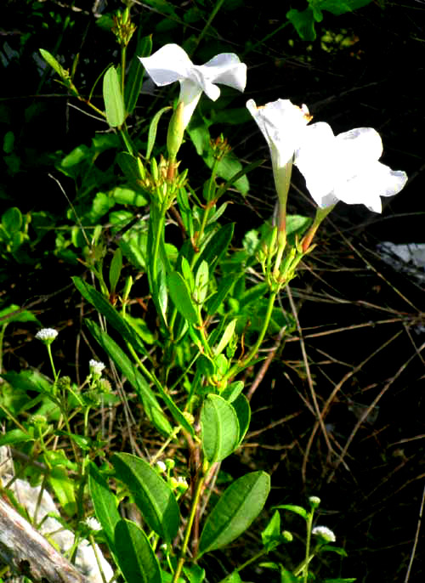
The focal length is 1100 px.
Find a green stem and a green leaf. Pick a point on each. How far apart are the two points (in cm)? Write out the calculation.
Green stem: pixel (52, 363), depth: about 65.3 cm
Green leaf: pixel (133, 378), depth: about 62.2 cm
Difference in the image plane: about 5.0 cm
Depth difference = 65.3 - 62.2 = 3.1 cm
Total distance = sqrt(difference in the image plane^2 + depth difference^2) = sqrt(5.0^2 + 3.1^2) = 5.9 cm
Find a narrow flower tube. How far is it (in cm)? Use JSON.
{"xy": [280, 142], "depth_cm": 55.2}
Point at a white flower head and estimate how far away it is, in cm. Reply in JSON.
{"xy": [346, 166], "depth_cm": 54.8}
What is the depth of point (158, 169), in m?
0.584
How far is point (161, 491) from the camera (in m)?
0.541
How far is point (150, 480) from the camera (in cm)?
53.7
